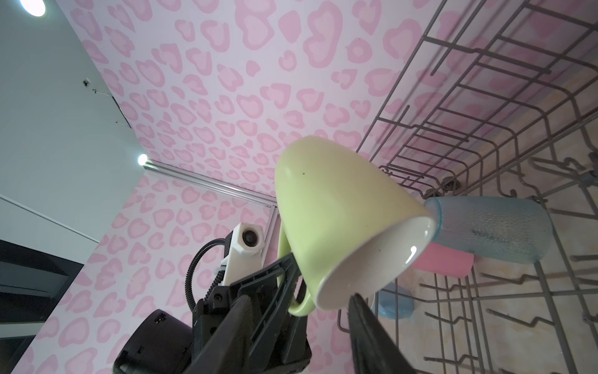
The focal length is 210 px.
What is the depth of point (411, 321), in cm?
48.6
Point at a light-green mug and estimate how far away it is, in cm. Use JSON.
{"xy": [358, 230], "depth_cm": 9.6}
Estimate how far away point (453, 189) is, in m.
0.436
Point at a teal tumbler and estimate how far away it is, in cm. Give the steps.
Pixel: (495, 227)
Opposite edges: (484, 256), (492, 197)
Size in the image = √((492 − 484)² + (256 − 197)²) = 60 px
True size ≈ 7.1 cm
Distance from the camera = focal length × true size ÷ size in the image = 210 × 7.1 ÷ 60 = 24.9 cm
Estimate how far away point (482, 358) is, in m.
0.320
